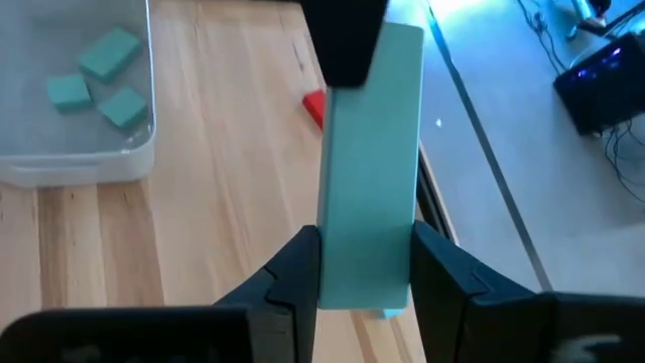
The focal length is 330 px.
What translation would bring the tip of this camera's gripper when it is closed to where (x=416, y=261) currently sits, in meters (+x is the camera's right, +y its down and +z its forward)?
(0.011, 0.001, -0.031)

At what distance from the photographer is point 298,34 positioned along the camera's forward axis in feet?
1.562

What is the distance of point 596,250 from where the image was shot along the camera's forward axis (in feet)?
6.339

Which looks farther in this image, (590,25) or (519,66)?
(590,25)

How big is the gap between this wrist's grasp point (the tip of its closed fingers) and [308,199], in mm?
284

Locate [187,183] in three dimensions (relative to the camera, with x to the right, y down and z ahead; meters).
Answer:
(-0.149, 0.002, 0.345)

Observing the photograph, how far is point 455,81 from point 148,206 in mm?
2007

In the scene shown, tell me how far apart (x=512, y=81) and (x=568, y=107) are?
534 mm

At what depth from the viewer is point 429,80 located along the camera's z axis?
1.892 metres

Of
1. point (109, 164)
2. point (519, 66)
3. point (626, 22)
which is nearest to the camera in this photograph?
point (109, 164)

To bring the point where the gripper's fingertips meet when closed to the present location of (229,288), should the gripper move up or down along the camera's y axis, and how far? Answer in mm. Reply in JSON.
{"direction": "down", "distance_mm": 89}

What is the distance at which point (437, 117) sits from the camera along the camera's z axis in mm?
1808

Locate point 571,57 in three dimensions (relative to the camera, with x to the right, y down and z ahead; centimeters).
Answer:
(198.7, -101.0, 264.7)

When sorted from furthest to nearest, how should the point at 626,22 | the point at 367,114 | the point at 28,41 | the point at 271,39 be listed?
1. the point at 626,22
2. the point at 271,39
3. the point at 28,41
4. the point at 367,114

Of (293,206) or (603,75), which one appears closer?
(293,206)

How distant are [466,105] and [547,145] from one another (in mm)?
665

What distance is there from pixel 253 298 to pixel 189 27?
0.443 metres

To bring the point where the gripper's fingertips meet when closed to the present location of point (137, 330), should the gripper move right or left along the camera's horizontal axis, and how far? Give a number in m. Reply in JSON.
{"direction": "left", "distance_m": 0.032}

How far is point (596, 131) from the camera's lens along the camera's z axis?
7.372 feet

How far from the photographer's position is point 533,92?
226.4cm

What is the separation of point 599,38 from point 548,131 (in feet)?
4.325

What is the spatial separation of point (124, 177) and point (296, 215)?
0.177m

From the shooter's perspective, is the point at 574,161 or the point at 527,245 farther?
the point at 574,161

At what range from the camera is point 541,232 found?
180.7cm

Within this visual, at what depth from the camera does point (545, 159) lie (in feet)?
6.713

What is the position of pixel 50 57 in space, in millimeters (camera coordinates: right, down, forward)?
(-286, -127, 333)

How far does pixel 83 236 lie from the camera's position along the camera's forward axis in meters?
0.294
